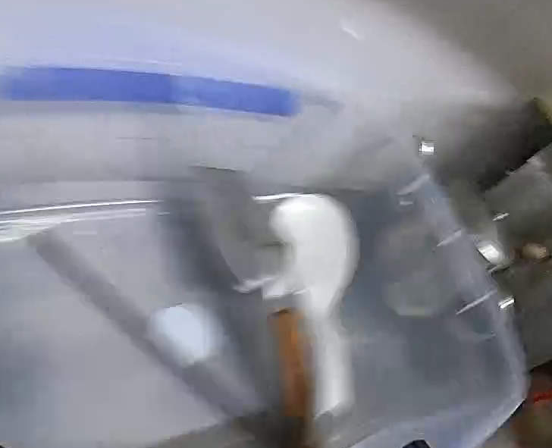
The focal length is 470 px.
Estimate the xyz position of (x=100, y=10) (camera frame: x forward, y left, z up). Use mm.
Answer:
(260, 102, 141)

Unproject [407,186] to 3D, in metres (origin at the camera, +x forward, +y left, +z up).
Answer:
(0.424, -0.122, 0.038)

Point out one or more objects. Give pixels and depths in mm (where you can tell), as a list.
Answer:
- clear plastic bin (450,320)
- long grey handle (131,327): 306 mm
- brown wooden handle (294,380): 331 mm
- white spoon (321,282): 358 mm

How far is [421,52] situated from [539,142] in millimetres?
299

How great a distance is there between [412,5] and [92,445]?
0.410 m

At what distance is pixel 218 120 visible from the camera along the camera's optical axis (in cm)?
38.8

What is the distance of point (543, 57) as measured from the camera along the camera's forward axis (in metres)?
0.474

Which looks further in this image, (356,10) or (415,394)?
(415,394)

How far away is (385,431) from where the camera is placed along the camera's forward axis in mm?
388

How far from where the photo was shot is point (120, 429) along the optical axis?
0.260m

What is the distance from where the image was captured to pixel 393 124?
494 mm

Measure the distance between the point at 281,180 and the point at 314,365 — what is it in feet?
0.745

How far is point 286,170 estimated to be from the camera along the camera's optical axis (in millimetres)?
487

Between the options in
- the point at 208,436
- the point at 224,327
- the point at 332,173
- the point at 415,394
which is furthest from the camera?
the point at 332,173

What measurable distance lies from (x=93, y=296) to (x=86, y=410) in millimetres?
81

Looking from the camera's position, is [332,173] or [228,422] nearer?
[228,422]

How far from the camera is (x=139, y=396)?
11.07 inches

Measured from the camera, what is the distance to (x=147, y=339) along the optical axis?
30.8 cm
